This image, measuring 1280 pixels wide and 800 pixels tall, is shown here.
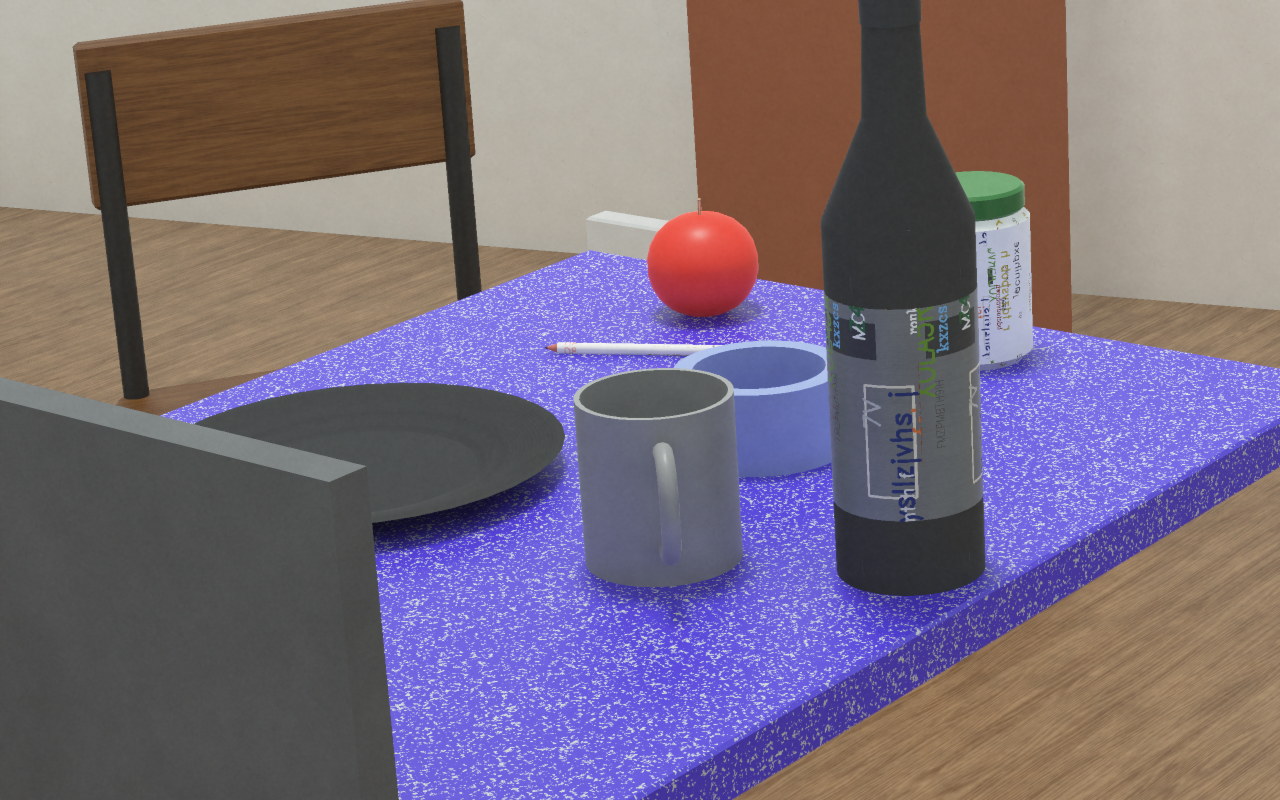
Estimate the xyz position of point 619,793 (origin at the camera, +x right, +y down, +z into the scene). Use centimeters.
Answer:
(-0.9, 17.3, 137.6)

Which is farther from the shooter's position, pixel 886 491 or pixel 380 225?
pixel 380 225

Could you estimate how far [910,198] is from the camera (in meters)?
1.510

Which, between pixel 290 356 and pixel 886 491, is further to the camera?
pixel 290 356

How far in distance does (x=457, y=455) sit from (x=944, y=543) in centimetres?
35.1

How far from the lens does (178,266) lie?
558.4cm

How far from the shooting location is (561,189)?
5.475 metres

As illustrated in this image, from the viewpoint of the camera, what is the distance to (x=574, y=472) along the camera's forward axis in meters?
1.770

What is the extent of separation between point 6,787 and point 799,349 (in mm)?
598

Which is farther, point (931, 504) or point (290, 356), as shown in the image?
point (290, 356)

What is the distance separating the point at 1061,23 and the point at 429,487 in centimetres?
259.7

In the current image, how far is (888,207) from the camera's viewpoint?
1510 mm

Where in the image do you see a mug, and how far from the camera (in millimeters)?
[658,476], 1552 millimeters

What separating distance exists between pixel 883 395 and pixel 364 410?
0.434m

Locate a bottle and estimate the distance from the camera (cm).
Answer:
[902, 335], 152.4 cm

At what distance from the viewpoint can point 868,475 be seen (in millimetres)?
1554

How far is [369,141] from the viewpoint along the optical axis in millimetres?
3405

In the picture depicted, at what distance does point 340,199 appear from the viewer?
569.7cm

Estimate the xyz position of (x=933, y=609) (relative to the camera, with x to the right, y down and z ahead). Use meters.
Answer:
(0.145, 0.104, 1.550)
